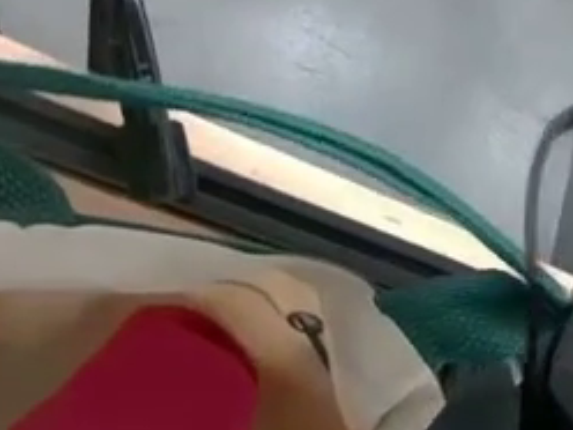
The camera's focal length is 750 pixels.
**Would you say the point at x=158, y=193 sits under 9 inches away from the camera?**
no

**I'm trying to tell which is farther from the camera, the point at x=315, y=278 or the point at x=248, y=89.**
the point at x=248, y=89

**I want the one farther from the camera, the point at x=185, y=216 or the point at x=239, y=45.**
the point at x=239, y=45

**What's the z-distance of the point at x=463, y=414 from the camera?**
3.2 inches

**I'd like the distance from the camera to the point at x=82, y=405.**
7.6 inches

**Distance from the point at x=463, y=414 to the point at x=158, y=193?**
8.8 inches

